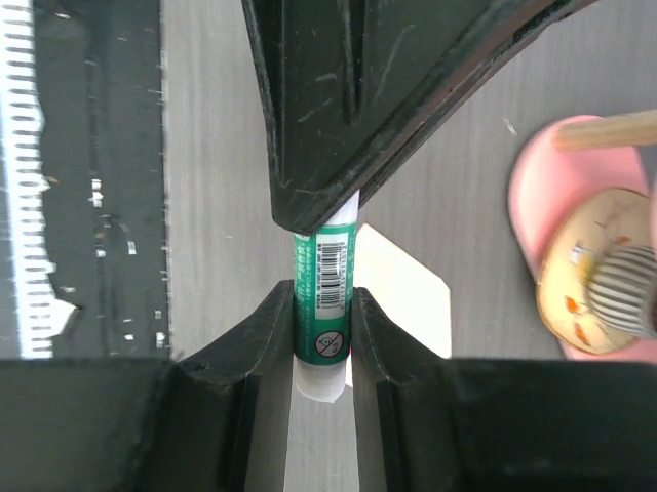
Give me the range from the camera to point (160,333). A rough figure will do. 398 millimeters or so.
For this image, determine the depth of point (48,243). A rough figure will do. That's 359 millimeters.
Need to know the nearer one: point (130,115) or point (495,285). Point (130,115), by the look of it.
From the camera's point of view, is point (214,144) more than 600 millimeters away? no
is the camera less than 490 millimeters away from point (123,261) yes
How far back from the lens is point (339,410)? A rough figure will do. I'd say 462 millimeters.
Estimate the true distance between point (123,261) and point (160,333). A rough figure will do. Best guess: 79 millimeters.
